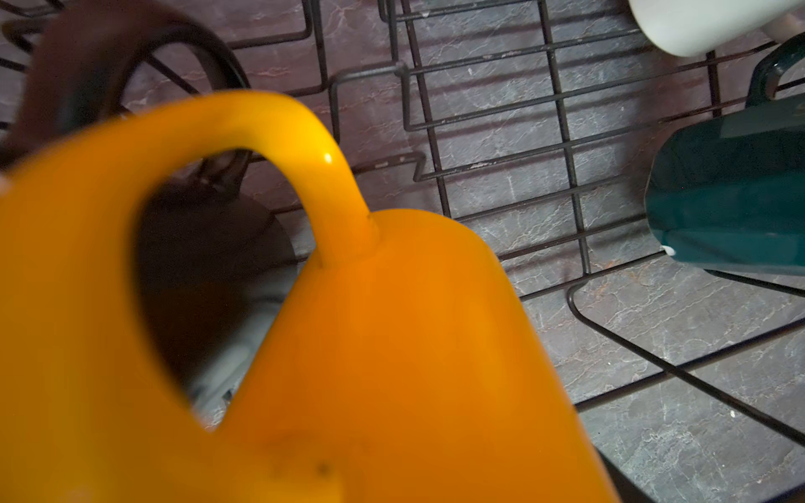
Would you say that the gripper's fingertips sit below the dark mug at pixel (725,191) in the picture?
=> Yes.
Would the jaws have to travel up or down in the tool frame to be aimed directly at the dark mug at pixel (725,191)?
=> The gripper should go up.
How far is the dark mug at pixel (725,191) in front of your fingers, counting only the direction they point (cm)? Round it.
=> Estimated 7 cm.
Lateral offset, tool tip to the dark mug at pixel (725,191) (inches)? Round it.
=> Around 6 in right.
